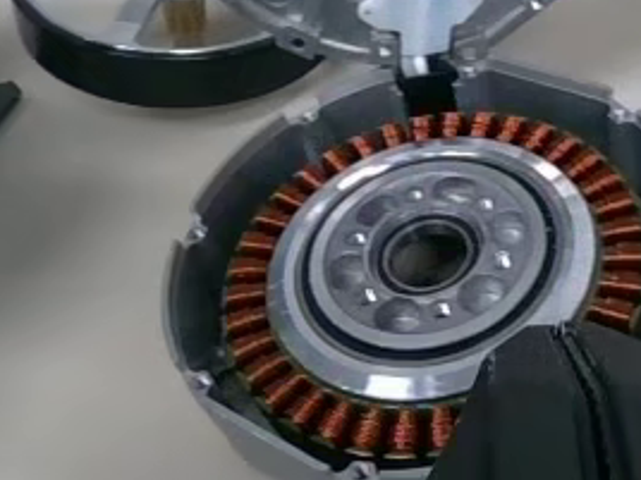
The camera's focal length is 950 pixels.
Could you figure out which of the point at (283,22) and the point at (462,385) is farther away?
The farther one is the point at (283,22).
In the actual world, the point at (548,352) is how far from the point at (185,323), in cm?
About 9.8 centimetres, straight-line.
Camera distance of the point at (285,390), in cm?
Approximately 15.6 centimetres.
